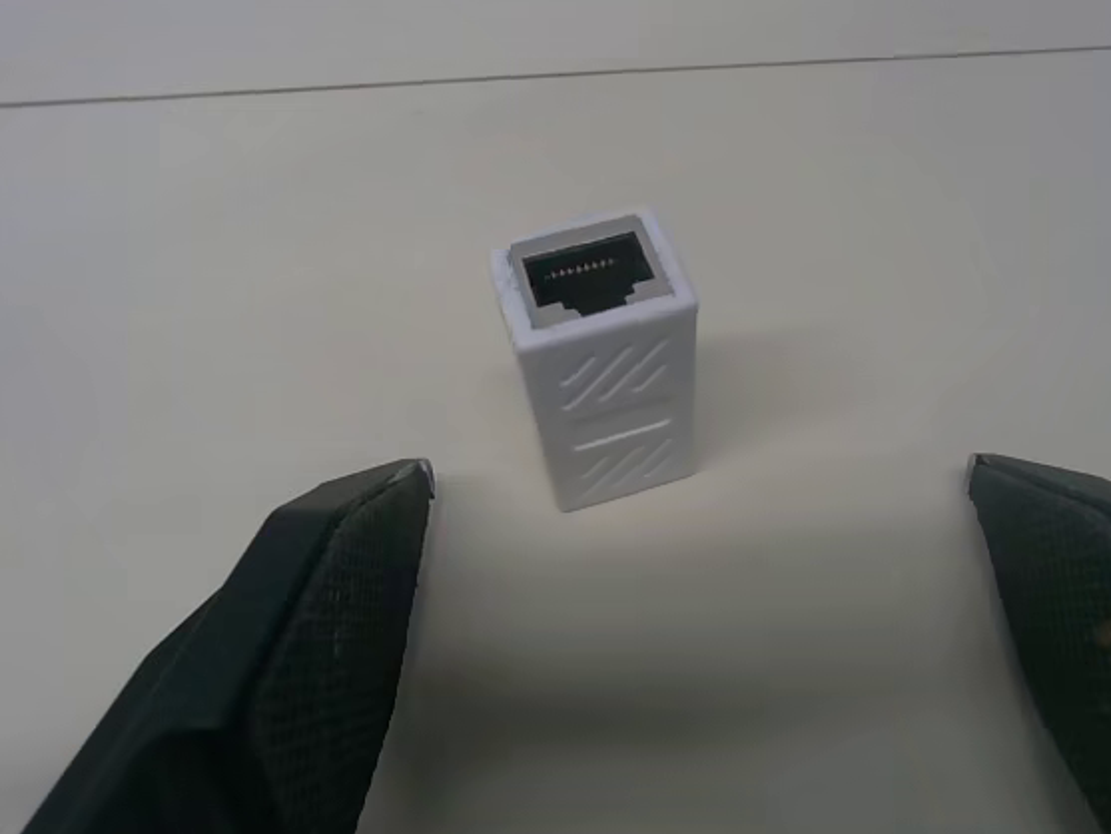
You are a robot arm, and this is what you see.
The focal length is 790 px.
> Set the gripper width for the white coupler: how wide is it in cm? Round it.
2 cm
